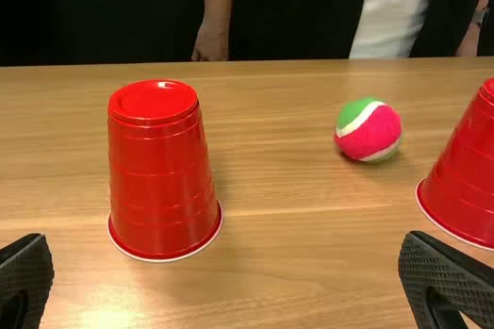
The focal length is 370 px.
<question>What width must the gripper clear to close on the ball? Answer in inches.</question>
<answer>2.4 in</answer>
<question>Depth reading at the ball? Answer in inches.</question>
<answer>13.7 in</answer>
